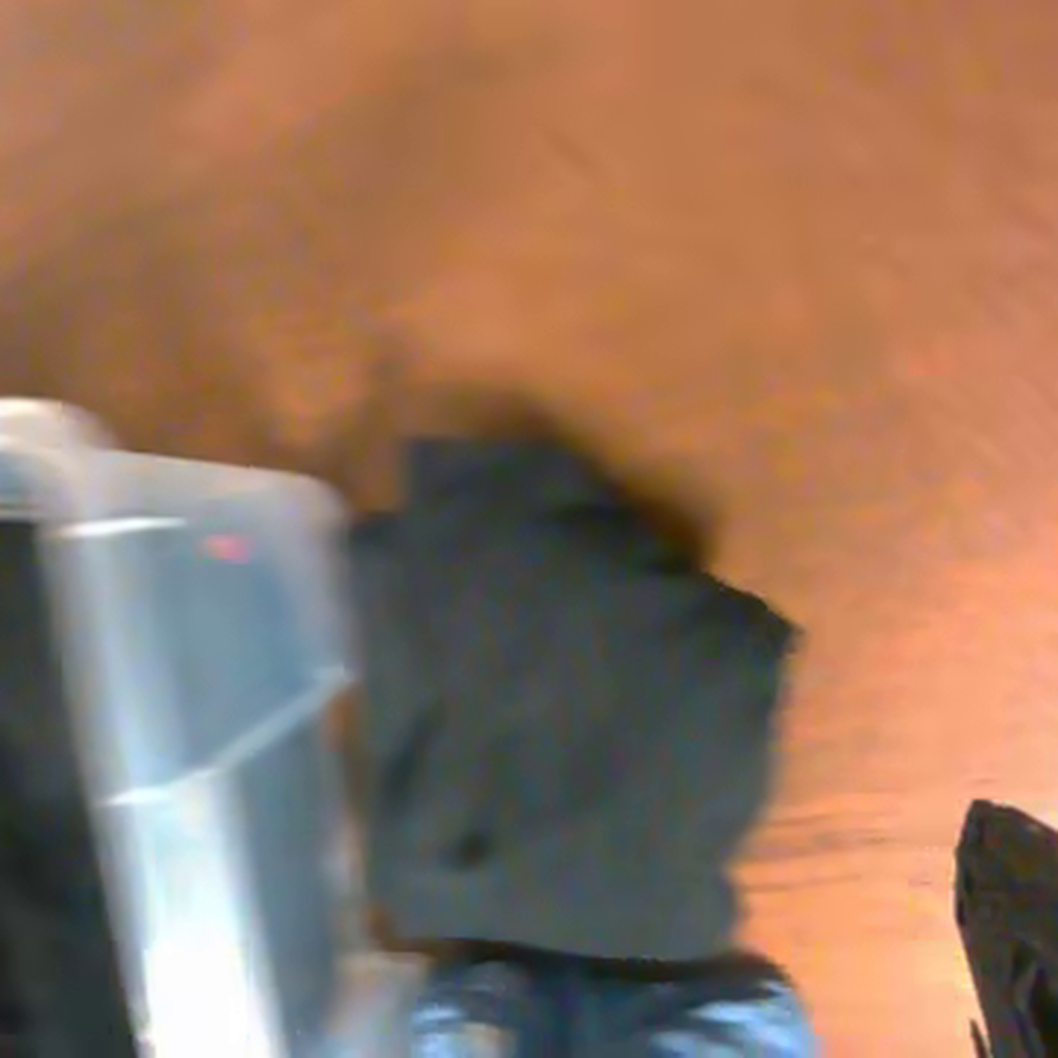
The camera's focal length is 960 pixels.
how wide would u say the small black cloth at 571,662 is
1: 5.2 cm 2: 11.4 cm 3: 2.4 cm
2
